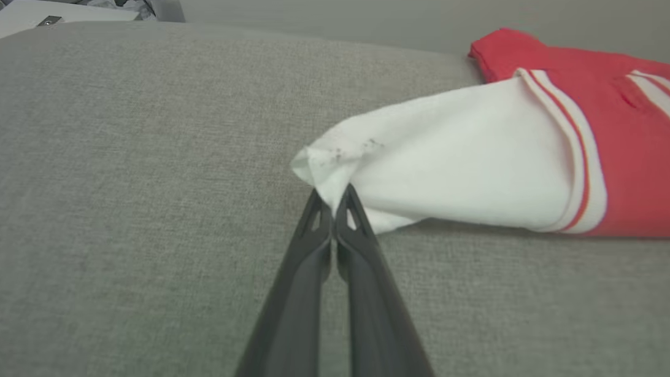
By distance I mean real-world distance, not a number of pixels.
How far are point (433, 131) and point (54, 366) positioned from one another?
0.165m

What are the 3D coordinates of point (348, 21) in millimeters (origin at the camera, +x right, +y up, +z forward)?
(20, 242, 421)

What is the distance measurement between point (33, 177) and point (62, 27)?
0.499 ft

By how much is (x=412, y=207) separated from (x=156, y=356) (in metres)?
0.108

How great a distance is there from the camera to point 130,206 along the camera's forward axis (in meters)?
0.129

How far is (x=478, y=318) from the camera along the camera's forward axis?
125 mm

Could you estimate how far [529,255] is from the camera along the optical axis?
0.143 metres

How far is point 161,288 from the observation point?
0.375 ft

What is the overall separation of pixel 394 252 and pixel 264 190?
0.217 ft

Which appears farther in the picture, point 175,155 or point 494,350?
point 175,155

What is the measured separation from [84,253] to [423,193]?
5.48 inches

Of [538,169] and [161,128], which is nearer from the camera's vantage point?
[538,169]

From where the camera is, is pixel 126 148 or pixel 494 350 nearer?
pixel 494 350

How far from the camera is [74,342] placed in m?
0.102

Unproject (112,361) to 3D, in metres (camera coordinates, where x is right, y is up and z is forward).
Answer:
(-0.077, -0.060, 0.101)

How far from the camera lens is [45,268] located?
0.368ft

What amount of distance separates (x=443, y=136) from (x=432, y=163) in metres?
0.014

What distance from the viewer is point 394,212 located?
0.122 meters

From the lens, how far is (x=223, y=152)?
0.150 metres

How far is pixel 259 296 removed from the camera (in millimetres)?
118

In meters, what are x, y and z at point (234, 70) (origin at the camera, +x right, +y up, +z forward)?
(-0.066, 0.077, 0.190)
